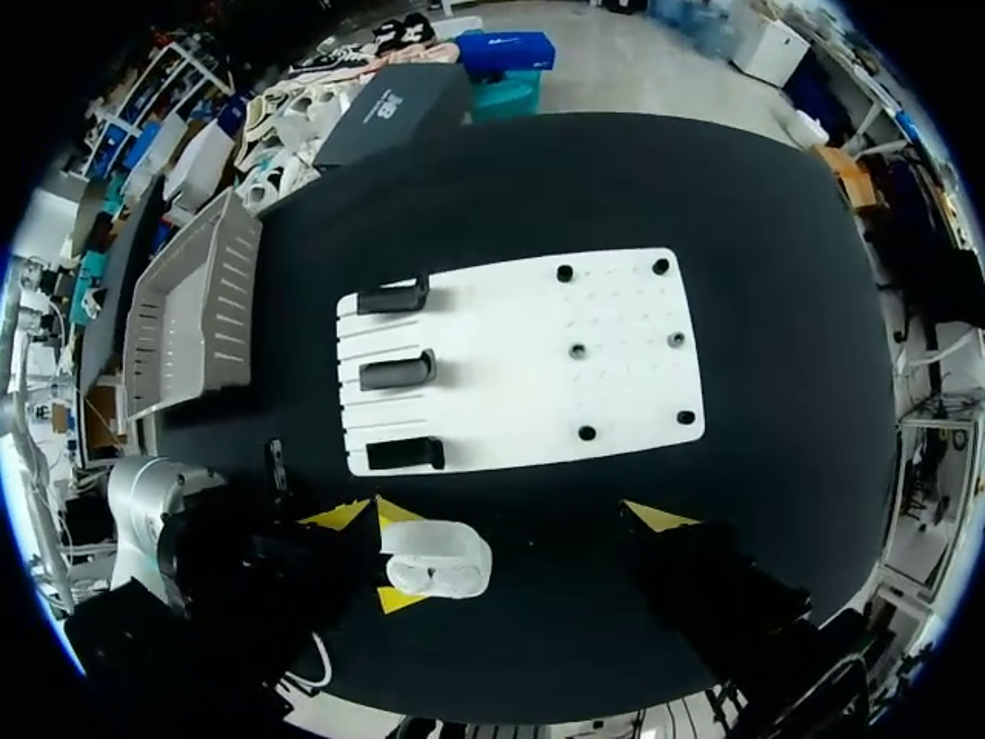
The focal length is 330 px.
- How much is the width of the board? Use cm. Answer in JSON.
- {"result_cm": 16.0}
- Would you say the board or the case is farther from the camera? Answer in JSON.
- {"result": "board"}
